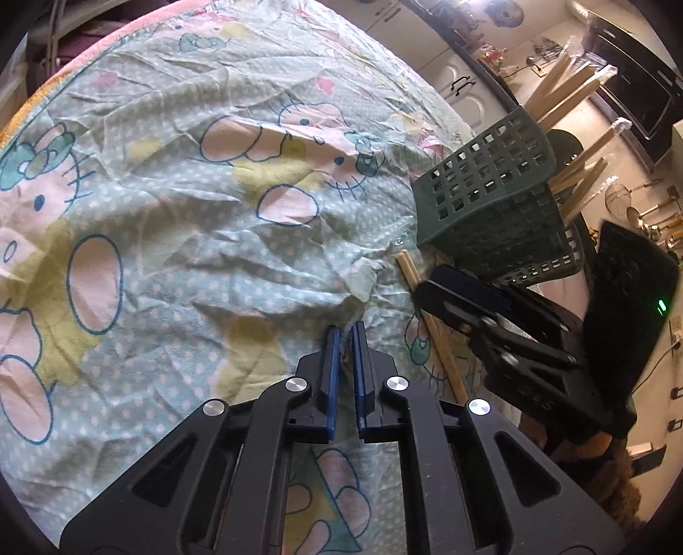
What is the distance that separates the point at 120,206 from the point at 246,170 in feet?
0.21

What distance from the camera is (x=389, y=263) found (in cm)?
16.1

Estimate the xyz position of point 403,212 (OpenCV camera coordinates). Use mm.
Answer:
(46, -44, 190)

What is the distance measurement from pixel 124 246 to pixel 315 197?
0.10 metres

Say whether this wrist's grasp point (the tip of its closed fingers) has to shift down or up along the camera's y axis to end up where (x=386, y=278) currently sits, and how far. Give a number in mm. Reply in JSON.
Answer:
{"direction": "up", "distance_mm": 31}

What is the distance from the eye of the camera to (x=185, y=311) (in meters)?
0.08

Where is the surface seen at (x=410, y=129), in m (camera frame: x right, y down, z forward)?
(0.076, -0.155, 0.251)

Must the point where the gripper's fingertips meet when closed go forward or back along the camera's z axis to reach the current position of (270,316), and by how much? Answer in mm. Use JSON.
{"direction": "back", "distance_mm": 27}

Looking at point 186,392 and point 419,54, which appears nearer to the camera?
point 186,392

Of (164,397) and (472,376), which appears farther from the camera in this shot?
(472,376)

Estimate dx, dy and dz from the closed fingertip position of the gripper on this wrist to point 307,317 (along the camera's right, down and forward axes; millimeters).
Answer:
(-14, -15, -17)

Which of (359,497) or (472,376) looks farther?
(472,376)

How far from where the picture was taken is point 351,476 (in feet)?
0.33

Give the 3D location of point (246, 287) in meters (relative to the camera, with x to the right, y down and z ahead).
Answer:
(-0.038, 0.006, 0.101)

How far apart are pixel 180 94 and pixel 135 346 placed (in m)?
0.13

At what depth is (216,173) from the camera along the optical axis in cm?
10.5

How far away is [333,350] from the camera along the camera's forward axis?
0.10m

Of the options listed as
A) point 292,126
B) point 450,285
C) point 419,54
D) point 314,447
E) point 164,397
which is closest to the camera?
point 164,397

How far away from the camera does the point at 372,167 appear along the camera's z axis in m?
0.18

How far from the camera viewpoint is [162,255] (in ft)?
0.27

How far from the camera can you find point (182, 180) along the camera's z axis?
0.308 feet

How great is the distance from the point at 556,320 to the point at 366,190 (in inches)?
6.34

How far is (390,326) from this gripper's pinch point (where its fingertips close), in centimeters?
3.1

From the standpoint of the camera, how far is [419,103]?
1.042 feet

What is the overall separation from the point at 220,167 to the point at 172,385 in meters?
0.10

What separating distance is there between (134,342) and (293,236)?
0.274 feet

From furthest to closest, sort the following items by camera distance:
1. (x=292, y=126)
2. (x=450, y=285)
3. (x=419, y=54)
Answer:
(x=419, y=54), (x=450, y=285), (x=292, y=126)
